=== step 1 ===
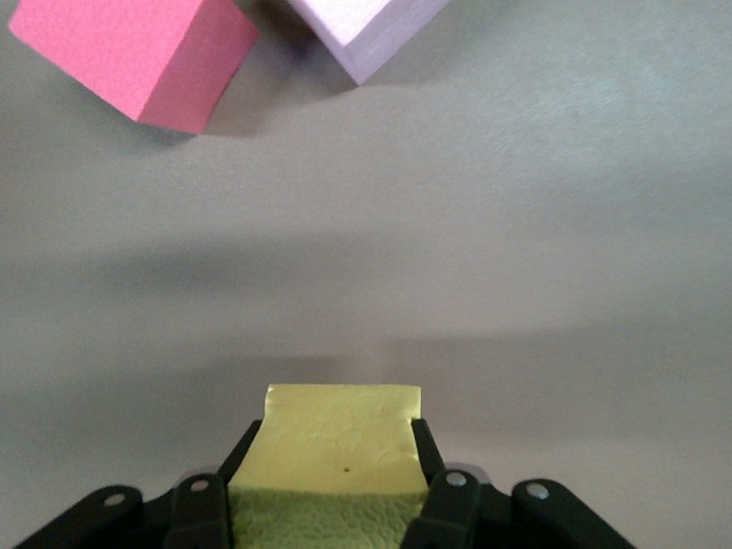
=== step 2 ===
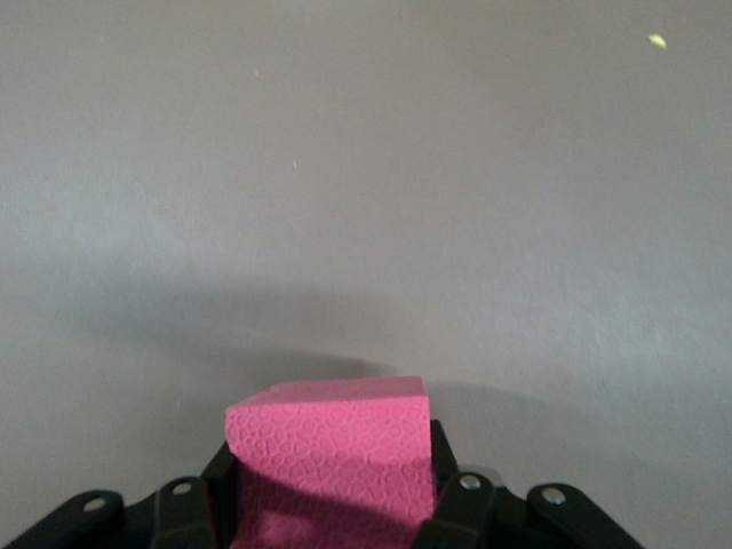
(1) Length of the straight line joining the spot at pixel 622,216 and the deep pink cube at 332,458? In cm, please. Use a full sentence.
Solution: The actual distance between the spot at pixel 622,216 and the deep pink cube at 332,458 is close to 19.1 cm.
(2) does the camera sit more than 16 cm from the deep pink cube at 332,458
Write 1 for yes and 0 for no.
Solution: 0
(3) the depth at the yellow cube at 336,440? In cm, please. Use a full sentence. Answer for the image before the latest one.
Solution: The range from the camera to the yellow cube at 336,440 is 13.8 cm.
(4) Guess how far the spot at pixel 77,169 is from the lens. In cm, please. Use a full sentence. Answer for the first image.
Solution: The spot at pixel 77,169 has a depth from the camera of 24.3 cm.
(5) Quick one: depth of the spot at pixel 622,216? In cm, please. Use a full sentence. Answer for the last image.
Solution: Seen from the camera, the spot at pixel 622,216 lies at a depth of 22.4 cm.
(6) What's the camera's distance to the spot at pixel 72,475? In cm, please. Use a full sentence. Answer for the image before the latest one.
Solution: From the lens, the spot at pixel 72,475 is about 28.3 cm away.
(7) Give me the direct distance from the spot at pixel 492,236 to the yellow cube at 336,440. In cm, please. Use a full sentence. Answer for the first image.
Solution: A string stretched from the spot at pixel 492,236 to the yellow cube at 336,440 would measure 14.1 cm.
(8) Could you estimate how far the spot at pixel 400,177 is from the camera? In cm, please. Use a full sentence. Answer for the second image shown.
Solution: Seen from the camera, the spot at pixel 400,177 lies at a depth of 23.5 cm.
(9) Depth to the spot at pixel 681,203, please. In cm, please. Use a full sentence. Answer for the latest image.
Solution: Measured from the camera, the spot at pixel 681,203 is 22.2 cm away.
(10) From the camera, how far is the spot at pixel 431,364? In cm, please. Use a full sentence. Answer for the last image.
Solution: The range from the camera to the spot at pixel 431,364 is 22.6 cm.
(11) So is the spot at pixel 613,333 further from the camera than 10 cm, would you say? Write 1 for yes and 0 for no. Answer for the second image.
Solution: 1
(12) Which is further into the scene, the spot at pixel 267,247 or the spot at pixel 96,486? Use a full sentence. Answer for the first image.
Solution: Between the spot at pixel 96,486 and the spot at pixel 267,247, the one that lies farther from the camera is the spot at pixel 96,486.
